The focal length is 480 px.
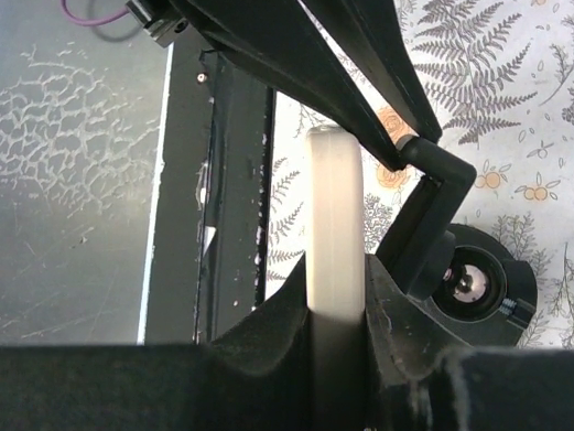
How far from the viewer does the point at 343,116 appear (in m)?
0.142

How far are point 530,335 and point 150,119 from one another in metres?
0.425

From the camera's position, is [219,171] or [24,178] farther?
[24,178]

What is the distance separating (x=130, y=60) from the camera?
56.4 centimetres

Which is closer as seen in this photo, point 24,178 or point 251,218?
point 251,218

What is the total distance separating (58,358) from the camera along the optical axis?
37mm

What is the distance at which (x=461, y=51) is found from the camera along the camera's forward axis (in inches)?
15.18

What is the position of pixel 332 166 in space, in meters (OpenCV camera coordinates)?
(0.009, -0.010, 0.094)

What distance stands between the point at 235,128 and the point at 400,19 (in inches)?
7.37

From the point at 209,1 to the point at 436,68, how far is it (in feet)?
1.080

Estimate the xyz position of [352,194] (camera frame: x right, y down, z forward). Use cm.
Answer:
(1.3, -0.4, 9.4)

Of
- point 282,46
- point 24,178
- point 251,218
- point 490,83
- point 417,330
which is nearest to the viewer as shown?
point 417,330

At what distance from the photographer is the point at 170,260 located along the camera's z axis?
479 millimetres

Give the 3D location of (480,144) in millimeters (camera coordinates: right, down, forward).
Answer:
(155, -56, 363)

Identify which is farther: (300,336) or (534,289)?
(534,289)

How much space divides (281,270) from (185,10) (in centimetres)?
30.5

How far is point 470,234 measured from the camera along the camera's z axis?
13.47 inches

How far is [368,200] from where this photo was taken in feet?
1.310

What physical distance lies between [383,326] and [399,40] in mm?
87

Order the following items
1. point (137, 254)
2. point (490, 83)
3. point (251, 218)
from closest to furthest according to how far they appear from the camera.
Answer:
point (490, 83) < point (251, 218) < point (137, 254)

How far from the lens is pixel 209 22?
0.148 metres

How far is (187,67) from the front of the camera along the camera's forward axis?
520mm

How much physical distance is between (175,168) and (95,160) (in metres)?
0.116
